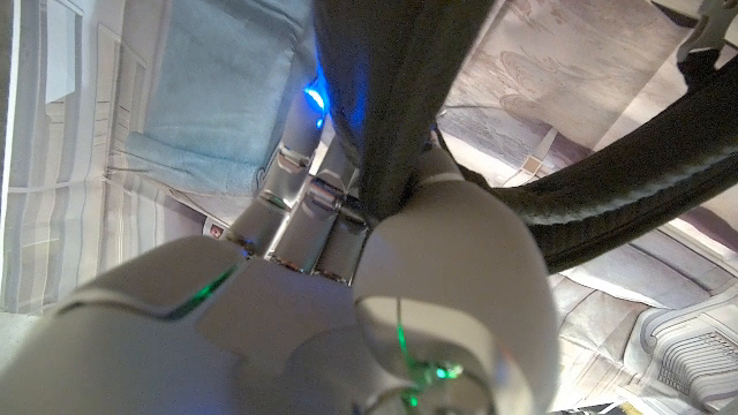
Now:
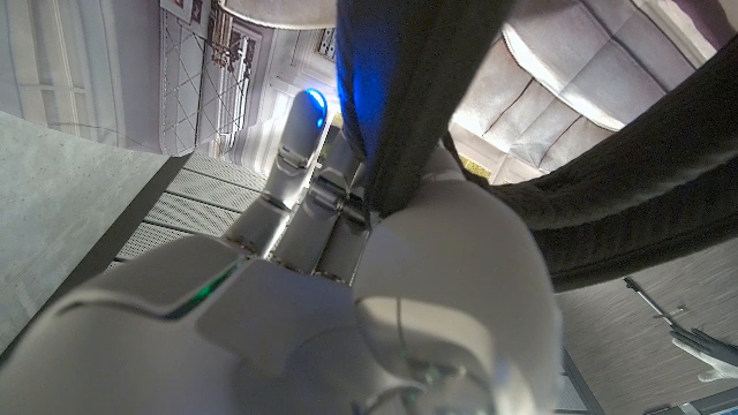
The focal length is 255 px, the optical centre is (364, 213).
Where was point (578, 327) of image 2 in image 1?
out of view
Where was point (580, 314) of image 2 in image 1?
out of view
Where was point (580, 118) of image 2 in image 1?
[596, 291]
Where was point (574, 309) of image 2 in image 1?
out of view
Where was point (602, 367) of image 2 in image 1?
out of view
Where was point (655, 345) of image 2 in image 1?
out of view
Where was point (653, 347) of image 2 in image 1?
out of view
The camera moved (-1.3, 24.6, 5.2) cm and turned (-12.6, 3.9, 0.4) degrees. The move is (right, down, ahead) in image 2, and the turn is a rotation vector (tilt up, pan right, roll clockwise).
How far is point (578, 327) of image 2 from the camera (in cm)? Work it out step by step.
Match in image 1: out of view, so can't triangulate
Depth by eye ≈ 175.5 cm
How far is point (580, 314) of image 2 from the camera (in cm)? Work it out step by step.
Match in image 1: out of view, so can't triangulate
Depth by eye ≈ 176.1 cm
